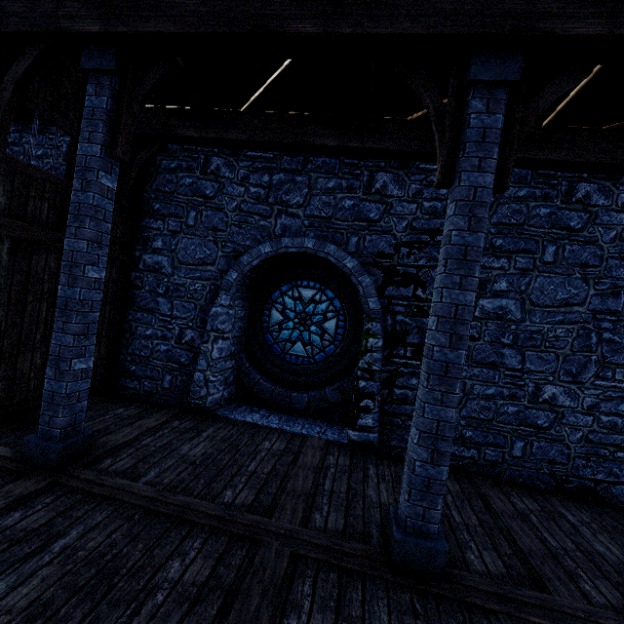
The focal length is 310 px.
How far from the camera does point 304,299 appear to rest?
24.6 ft

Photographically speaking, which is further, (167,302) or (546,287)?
(167,302)

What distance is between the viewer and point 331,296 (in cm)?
738

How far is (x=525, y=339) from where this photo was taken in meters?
5.65

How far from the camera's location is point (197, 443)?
5.29 meters

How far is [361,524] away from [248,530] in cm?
140

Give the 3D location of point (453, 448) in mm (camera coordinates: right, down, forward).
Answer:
(2648, 2557, 5824)

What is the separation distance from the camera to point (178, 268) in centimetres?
679

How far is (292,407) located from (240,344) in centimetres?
191

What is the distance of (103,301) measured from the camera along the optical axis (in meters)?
6.34

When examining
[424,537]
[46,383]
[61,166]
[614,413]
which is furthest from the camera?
[61,166]

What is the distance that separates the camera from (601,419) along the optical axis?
5.44m

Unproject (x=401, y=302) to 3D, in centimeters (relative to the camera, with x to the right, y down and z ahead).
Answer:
(172, -18, 602)

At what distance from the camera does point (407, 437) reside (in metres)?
5.96

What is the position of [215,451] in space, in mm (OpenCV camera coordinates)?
(-1568, 2284, 5094)

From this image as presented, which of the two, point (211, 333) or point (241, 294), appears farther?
point (241, 294)

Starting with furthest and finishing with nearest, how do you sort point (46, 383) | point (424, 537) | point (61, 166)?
point (61, 166) → point (46, 383) → point (424, 537)

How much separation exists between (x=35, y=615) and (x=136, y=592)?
665 mm

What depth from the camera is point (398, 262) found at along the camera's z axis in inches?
238

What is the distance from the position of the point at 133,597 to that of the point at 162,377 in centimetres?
470

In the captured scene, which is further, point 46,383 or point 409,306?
point 409,306

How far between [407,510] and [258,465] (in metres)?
2.44

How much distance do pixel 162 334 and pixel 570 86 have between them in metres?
7.51
